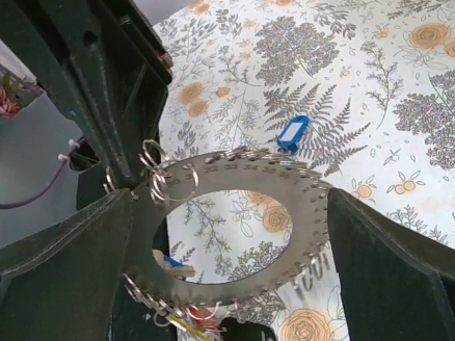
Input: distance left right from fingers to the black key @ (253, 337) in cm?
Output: right by 1.8 cm
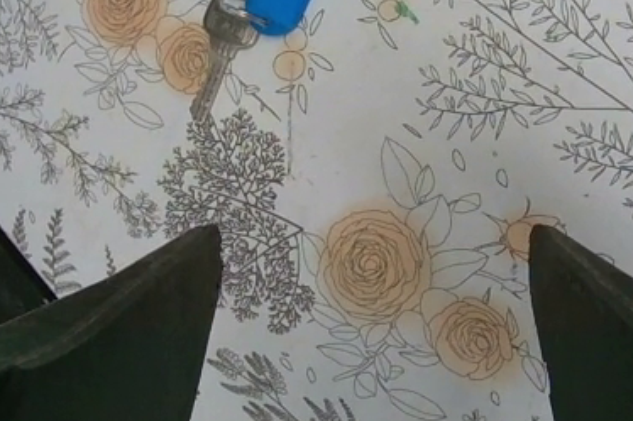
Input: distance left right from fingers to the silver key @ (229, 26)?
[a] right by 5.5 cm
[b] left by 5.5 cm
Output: b
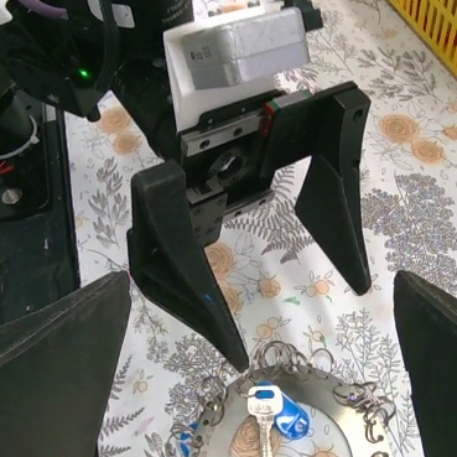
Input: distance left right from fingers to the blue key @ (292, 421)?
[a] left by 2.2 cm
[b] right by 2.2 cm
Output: b
